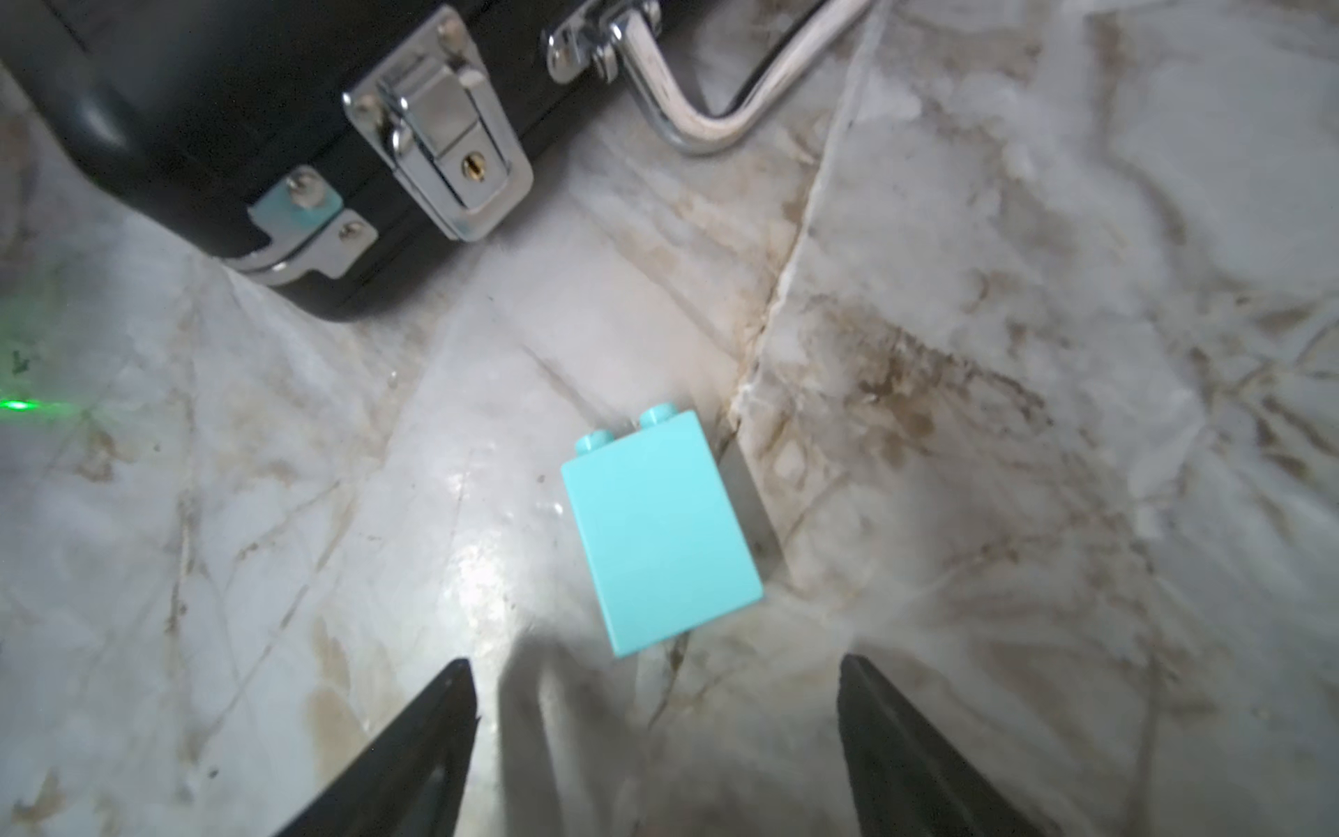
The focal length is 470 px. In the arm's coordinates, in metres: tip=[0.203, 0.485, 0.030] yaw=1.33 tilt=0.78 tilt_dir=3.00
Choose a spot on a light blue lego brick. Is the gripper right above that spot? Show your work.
Light blue lego brick: pixel (667, 550)
Spot straight below the gripper: (666, 675)
Error right in the image: about 0.001 m
Error up in the image: about 0.024 m
Image right, in the arm's axes = (cos(yaw), sin(yaw)) = (cos(1.33), sin(1.33)) = (0.238, 0.971)
Image up, in the arm's axes = (-sin(yaw), cos(yaw)) = (-0.971, 0.238)
Move = error right * image right + error up * image up = 0.001 * (0.238, 0.971) + 0.024 * (-0.971, 0.238) = (-0.023, 0.007) m
Target = tip + move = (0.203, 0.485) + (-0.023, 0.007) = (0.180, 0.492) m
Length of the move = sqrt((-0.023)^2 + 0.007^2) = 0.024 m
Lined up (within 0.02 m)? 0.024 >= 0.02, so no
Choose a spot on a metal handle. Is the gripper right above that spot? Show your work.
Metal handle: pixel (699, 132)
Spot straight below the gripper: (666, 675)
Error right in the image: about 0.010 m
Error up in the image: about 0.122 m
Image right, in the arm's axes = (cos(yaw), sin(yaw)) = (cos(1.33), sin(1.33)) = (0.238, 0.971)
Image up, in the arm's axes = (-sin(yaw), cos(yaw)) = (-0.971, 0.238)
Move = error right * image right + error up * image up = 0.010 * (0.238, 0.971) + 0.122 * (-0.971, 0.238) = (-0.116, 0.039) m
Target = tip + move = (0.203, 0.485) + (-0.116, 0.039) = (0.087, 0.524) m
Length of the move = sqrt((-0.116)^2 + 0.039^2) = 0.122 m
Lined up (within 0.02 m)? 0.122 >= 0.02, so no
